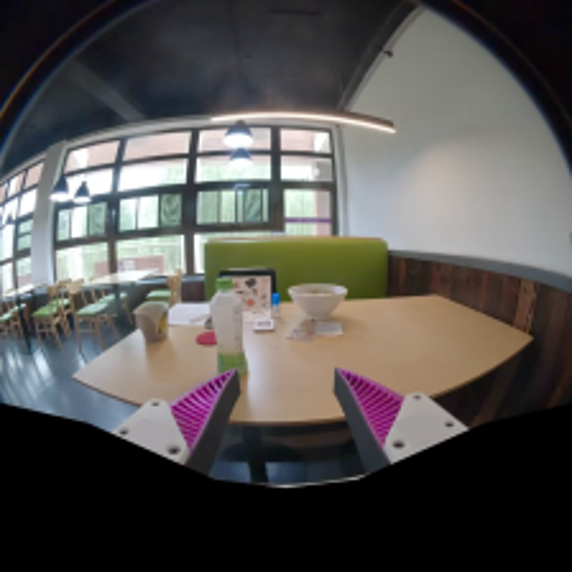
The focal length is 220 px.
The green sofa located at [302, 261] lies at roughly 148.9 cm from the camera.
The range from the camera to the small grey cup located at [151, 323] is 51.5 cm.
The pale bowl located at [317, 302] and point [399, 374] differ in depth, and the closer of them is point [399, 374].
